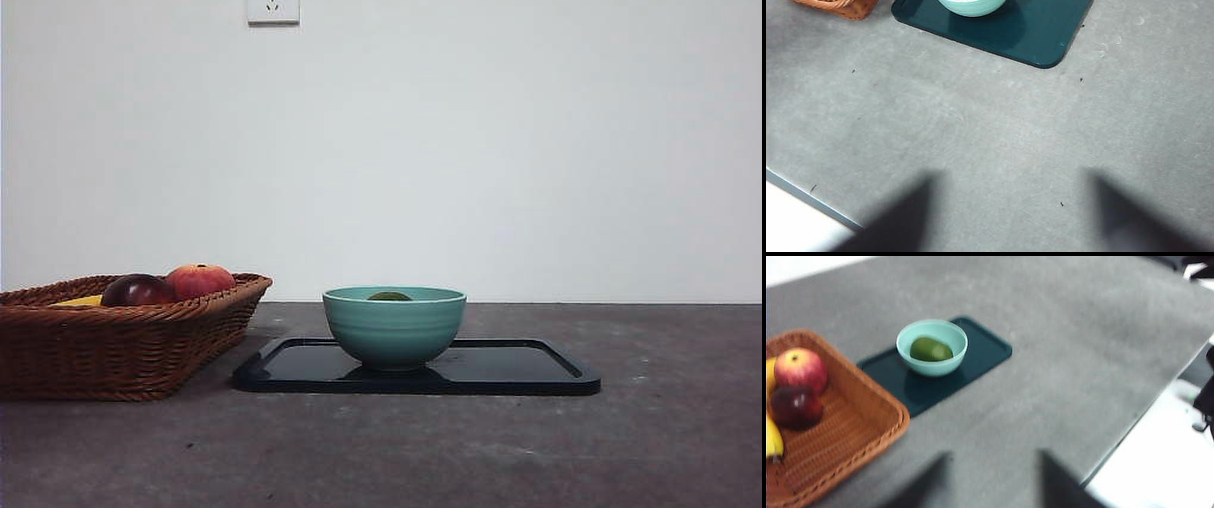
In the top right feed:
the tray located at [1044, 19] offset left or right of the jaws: Right: 0.044 meters.
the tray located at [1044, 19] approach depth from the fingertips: 0.372 meters.
